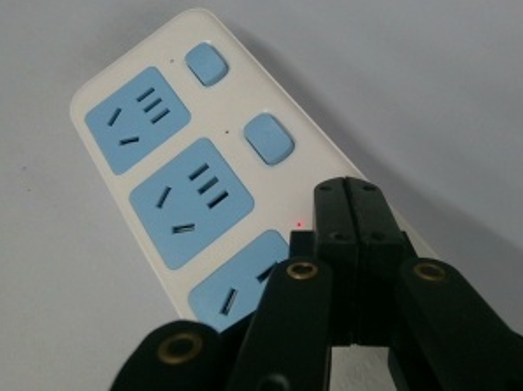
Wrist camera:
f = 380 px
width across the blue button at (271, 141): 1.1 cm
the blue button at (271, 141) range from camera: 12.5 cm
